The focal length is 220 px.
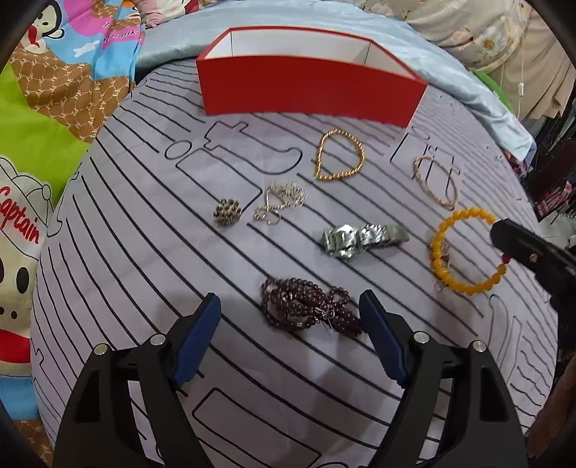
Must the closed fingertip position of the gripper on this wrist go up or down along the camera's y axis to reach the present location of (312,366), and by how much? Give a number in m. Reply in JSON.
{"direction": "down", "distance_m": 0.040}

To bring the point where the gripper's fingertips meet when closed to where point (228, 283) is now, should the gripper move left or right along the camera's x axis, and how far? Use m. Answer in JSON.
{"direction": "left", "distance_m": 0.035}

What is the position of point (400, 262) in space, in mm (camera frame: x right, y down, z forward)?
(79, 20, 141)

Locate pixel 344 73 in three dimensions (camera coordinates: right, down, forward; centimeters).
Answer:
(5.1, -14.4, 15.6)

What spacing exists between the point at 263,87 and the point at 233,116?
44 millimetres

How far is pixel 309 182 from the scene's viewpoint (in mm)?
163

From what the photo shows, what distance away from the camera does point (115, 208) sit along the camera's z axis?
0.458ft

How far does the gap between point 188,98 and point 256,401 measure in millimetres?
296

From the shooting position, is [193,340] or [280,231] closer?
[193,340]

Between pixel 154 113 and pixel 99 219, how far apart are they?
0.14 m

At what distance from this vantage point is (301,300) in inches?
4.67

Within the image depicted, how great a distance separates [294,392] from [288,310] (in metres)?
0.05

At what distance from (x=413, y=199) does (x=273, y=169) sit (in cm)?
12.1

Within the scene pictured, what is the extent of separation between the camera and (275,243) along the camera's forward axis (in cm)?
14.1

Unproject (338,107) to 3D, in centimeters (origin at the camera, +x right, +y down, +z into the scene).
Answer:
(5.1, -12.8, 19.3)

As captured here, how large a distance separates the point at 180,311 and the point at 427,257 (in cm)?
17.5

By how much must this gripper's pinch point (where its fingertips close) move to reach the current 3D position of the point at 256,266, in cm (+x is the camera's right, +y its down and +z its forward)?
(-1.9, -1.5, 0.3)

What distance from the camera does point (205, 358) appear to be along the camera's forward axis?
10.6 cm

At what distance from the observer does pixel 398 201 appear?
0.537 ft

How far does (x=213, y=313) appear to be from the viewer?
0.10 metres

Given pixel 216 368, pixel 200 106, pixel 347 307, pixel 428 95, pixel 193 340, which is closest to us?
pixel 193 340

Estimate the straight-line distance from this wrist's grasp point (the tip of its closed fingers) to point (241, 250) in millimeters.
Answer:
38

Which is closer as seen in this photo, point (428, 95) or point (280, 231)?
point (280, 231)

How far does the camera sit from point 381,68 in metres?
0.23

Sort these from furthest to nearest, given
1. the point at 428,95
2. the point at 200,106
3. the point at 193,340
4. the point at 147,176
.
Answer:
the point at 428,95, the point at 200,106, the point at 147,176, the point at 193,340

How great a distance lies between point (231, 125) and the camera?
188mm
